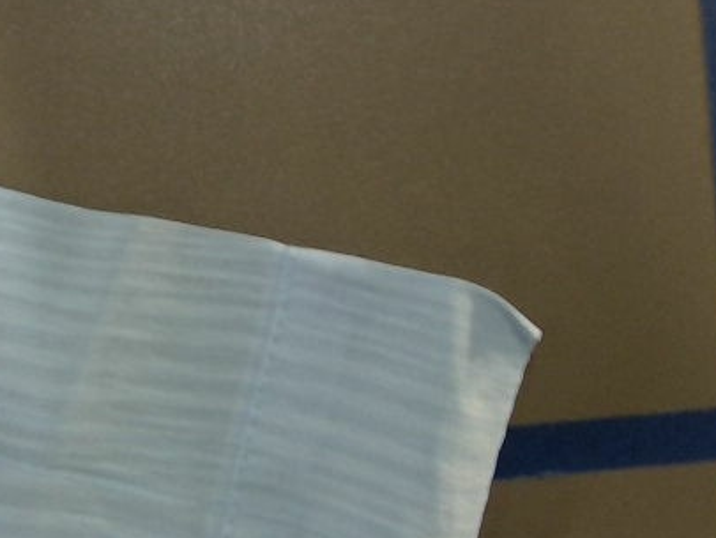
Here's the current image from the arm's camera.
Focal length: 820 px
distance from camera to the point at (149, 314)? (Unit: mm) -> 152
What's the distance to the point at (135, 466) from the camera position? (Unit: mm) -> 151
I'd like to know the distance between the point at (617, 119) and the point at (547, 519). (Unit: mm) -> 78
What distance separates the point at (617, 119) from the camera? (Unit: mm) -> 162
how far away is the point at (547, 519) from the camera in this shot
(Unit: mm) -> 160
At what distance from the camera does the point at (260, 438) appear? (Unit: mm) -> 153
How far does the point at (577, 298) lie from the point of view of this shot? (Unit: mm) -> 161
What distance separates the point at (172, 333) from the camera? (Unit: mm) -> 152
